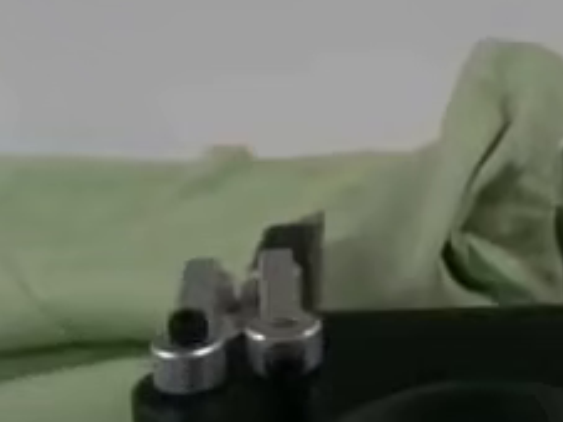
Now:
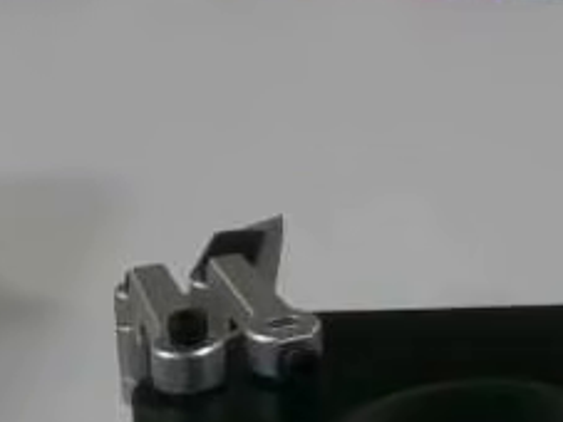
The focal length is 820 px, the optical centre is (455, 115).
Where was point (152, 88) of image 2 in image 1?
out of view
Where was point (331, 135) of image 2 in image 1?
[347, 41]
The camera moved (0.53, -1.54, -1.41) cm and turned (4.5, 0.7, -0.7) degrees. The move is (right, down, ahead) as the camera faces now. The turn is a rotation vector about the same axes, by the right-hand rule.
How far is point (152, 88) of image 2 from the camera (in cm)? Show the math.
In image 1: out of view, so can't triangulate
Depth by eye ≈ 43.5 cm
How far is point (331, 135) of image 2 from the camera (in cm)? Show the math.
In image 1: (347, 41)
Lens distortion: small
With the camera's turn undone = (347, 41) rotated by (-4.5, -0.7, 0.7) degrees = (338, 104)
Disparity in y = 104 - 135 = -31 px
Pixels from centre = 104 - 115 = -11 px
Depth = (focal length × move down - pixels from centre × move ahead) / disparity = (820 × (-1.54) - (-11) × (-1.41)) / (-31) = (-1262.8 - 15.51) / (-31) = -1278.31 / (-31) = 41.2 cm
